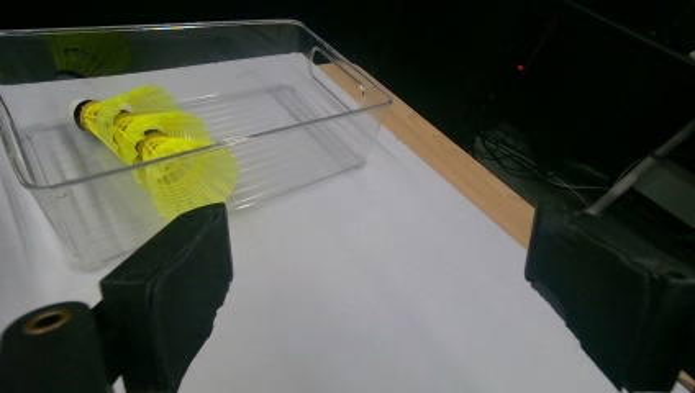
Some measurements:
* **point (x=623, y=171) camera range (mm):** 1423
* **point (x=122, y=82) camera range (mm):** 326
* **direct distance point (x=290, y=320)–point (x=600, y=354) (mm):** 194
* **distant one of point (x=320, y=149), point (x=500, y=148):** point (x=500, y=148)
